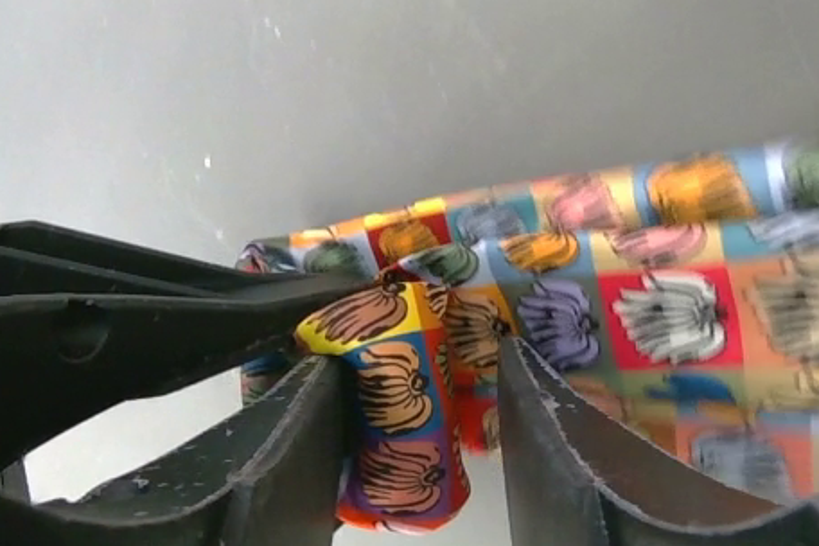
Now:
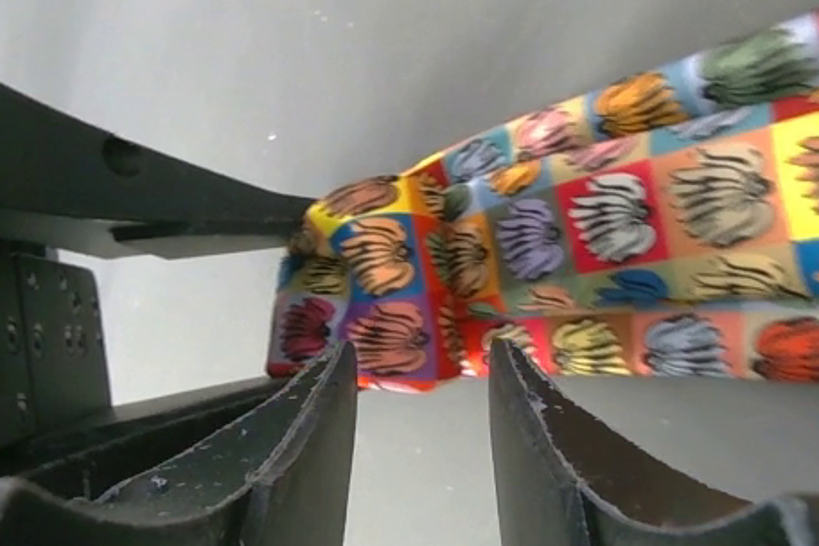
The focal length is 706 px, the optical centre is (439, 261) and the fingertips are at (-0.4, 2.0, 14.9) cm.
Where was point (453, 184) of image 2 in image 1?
[457, 242]
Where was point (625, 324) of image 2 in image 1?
[670, 433]
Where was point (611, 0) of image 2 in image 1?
[656, 56]
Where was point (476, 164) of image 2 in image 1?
[489, 224]
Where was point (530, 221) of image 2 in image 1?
[562, 306]
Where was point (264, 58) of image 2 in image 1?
[198, 69]
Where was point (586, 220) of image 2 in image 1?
[636, 315]
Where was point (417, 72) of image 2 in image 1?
[405, 106]
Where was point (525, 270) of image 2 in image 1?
[552, 356]
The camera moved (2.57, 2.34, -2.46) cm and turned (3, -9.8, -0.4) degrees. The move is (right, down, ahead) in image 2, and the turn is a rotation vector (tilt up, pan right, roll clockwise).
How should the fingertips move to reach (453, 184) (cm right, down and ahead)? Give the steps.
Same point in image 1: (457, 242)
Lens distortion: small
With the camera's turn undone = (457, 242) rotated by (-3, 9.8, 0.4) degrees = (580, 280)
Parallax in x = 580 − 453 = 127 px
Pixels from centre = 580 − 439 = 141 px
Depth = (focal length × move right − pixels from centre × move ahead) ÷ parallax = (706 × 2.57 − 141 × (-2.46)) ÷ 127 = (1814.42 − (-346.86)) ÷ 127 = 2161.28 ÷ 127 = 17.0 cm
Right of the camera = (x − centre x) × depth ÷ focal length = (453 − 439) × 17.0 ÷ 706 = 0.3 cm
Down from the camera = (y − centre y) × depth ÷ focal length = (184 − 261) × 17.0 ÷ 706 = -1.9 cm
From the fingertips = (right, down, depth) − fingertips = (0.3, -1.9, 17.0) − (-0.4, 2.0, 14.9) = (0.7, -3.9, 2.1) cm
If I closed now, would that point be between the fingertips? no
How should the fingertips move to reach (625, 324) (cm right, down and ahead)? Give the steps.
Same point in image 1: (670, 433)
Lens distortion: small
With the camera's turn undone = (670, 433) rotated by (-3, 9.8, 0.4) degrees = (816, 490)
Parallax in x = 816 − 625 = 191 px
Pixels from centre = 816 − 439 = 377 px
Depth = (focal length × move right − pixels from centre × move ahead) ÷ parallax = (706 × 2.57 − 377 × (-2.46)) ÷ 191 = (1814.42 − (-927.42)) ÷ 191 = 2741.84 ÷ 191 = 14.4 cm
Right of the camera = (x − centre x) × depth ÷ focal length = (625 − 439) × 14.4 ÷ 706 = 3.8 cm
Down from the camera = (y − centre y) × depth ÷ focal length = (324 − 261) × 14.4 ÷ 706 = 1.3 cm
From the fingertips = (right, down, depth) − fingertips = (3.8, 1.3, 14.4) − (-0.4, 2.0, 14.9) = (4.2, -0.7, -0.5) cm
If I closed now, would that point be between the fingertips? maybe
